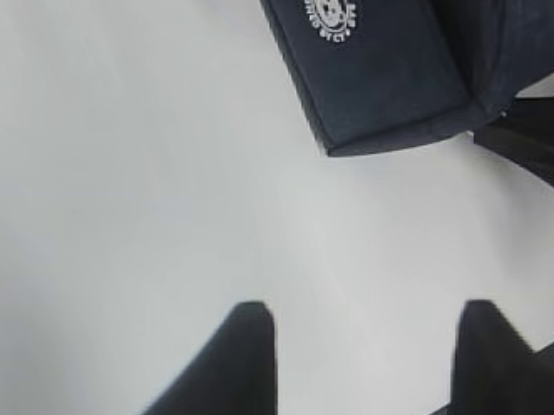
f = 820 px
[request] How far away does point <213, 56> sit from the point where this was shot, in inches?
[reply] Roughly 17.8 inches.
[request] How far away does point <9, 350> sit from the point where this was shot, in inches?
[reply] Roughly 16.4 inches.
[request] How far away does point <4, 271> sit from the point where this was shot, in inches?
[reply] Roughly 16.4 inches.
[request] How far away does point <106, 61> sit from the point where this was shot, in inches?
[reply] Roughly 17.1 inches.
[request] How far away does point <523, 201> sit from the point where this was shot, in inches?
[reply] Roughly 20.0 inches.
